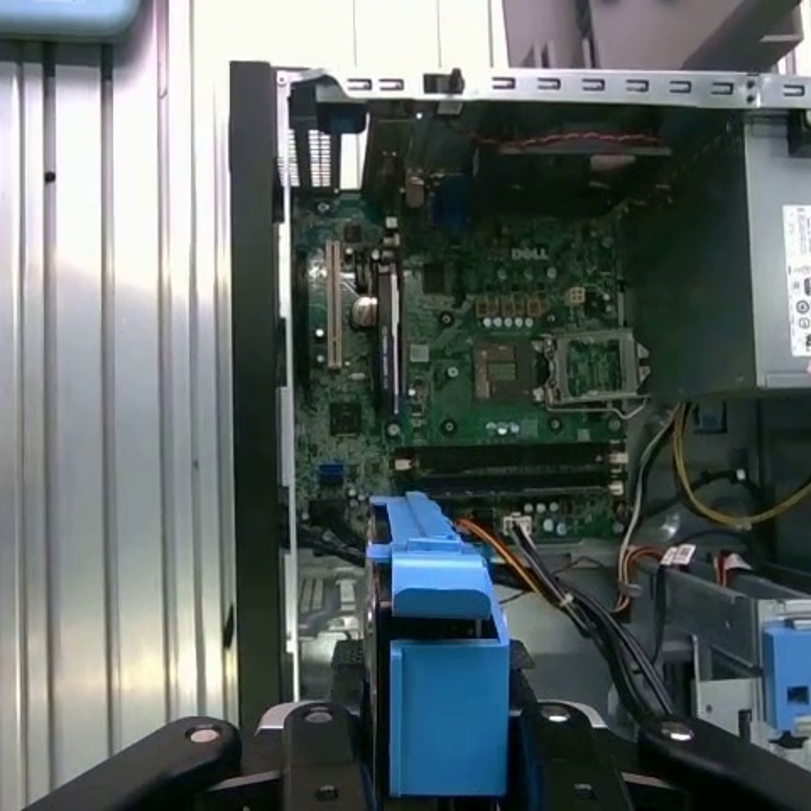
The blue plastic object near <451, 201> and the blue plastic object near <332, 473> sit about 200 millimetres from each other.
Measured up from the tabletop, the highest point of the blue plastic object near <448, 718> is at 368 millimetres.
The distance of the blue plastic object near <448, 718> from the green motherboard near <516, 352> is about 379 millimetres.
